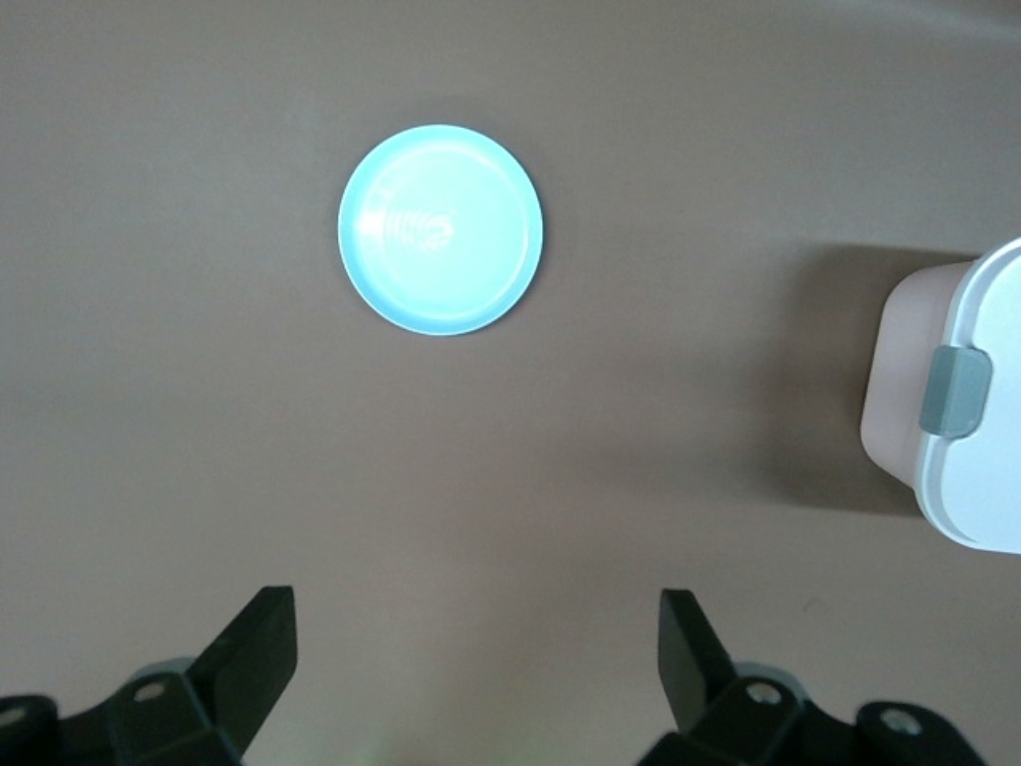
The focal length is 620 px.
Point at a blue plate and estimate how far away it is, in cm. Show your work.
Location: (441, 216)
Endpoints: (440, 126), (440, 334)
Span in the image = 334 - 126 = 208 px
Real span: about 18.4 cm
Depth = focal length * real span / span in the image = 620 * 18.4 / 208 = 54.8 cm
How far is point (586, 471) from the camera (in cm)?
61.4
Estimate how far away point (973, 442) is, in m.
0.446
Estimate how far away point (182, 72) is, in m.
0.551
